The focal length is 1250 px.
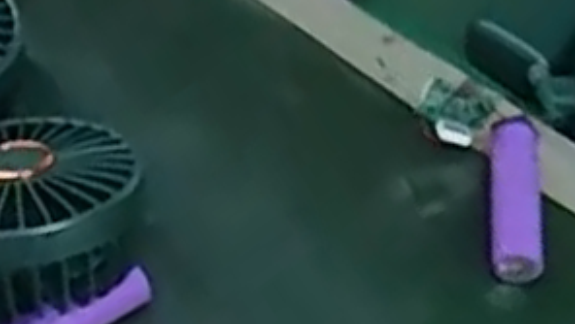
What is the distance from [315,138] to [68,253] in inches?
5.90

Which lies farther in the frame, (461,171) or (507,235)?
(461,171)

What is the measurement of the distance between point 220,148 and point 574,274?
0.147 metres

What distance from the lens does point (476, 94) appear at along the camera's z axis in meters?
0.515

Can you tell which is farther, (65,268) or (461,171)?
(461,171)

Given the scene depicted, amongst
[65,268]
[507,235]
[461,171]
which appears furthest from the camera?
[461,171]

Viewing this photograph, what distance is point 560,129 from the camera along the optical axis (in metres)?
0.528

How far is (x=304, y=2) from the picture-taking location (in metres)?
0.590

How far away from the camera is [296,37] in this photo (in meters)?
0.546

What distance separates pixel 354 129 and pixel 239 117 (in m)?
0.049

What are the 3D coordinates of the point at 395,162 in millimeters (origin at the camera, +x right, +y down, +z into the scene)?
(45, 0, 529)

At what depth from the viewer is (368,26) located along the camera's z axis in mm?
578

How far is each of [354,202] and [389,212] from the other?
0.048ft

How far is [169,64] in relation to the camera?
53.6 centimetres

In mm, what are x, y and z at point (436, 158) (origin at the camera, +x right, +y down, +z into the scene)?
(62, -2, 535)

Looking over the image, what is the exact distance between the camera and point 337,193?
51.3cm

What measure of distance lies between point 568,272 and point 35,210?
0.211 meters

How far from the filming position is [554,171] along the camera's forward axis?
20.33 inches

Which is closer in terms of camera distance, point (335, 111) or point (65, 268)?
point (65, 268)

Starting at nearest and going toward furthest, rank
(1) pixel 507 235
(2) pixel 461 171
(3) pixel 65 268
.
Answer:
(3) pixel 65 268, (1) pixel 507 235, (2) pixel 461 171

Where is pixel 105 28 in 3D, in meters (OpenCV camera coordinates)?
(-0.080, -0.059, 0.547)

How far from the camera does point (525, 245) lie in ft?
1.589

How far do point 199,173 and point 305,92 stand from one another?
0.206 feet
